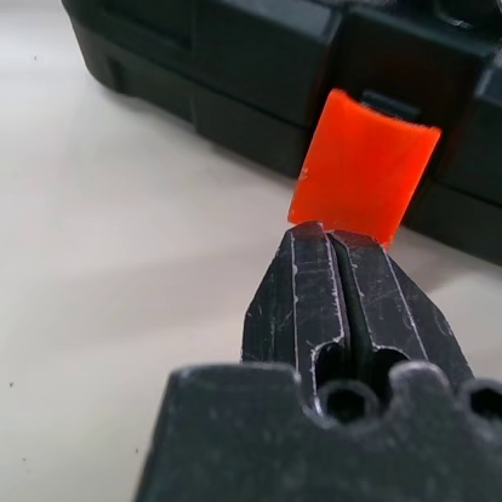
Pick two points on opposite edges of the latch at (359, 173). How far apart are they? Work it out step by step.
Actual size ≈ 2.7 cm
Opposite edges: (306, 153), (413, 194)
Apparent size = √((413 - 306)² + (194 - 153)²) = 115 px
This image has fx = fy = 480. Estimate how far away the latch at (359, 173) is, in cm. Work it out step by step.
Distance from the camera = focal length · actual size / apparent size = 480 · 2.7 / 115 = 11.3 cm
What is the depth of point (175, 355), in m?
0.12
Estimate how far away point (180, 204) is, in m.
0.15
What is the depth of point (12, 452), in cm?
10.1
